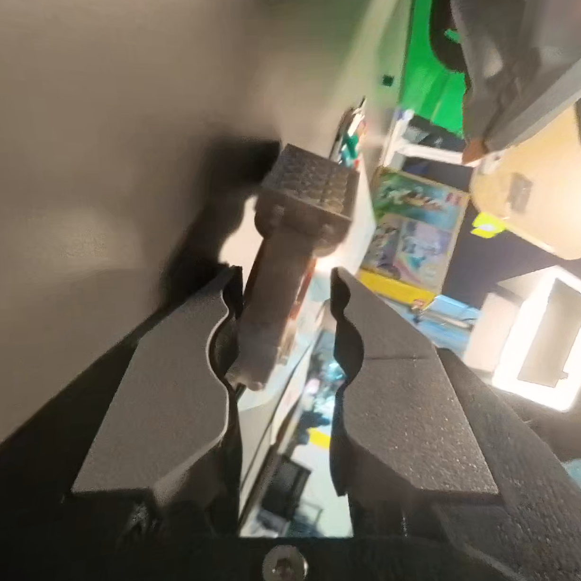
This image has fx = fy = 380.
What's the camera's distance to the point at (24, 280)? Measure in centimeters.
6.4 cm

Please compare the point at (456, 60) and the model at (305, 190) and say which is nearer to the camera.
the model at (305, 190)

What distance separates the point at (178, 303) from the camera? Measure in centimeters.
12.2 cm

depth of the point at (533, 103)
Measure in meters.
0.137 m

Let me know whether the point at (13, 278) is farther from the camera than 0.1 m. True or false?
false

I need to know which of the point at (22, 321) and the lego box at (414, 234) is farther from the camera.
the lego box at (414, 234)

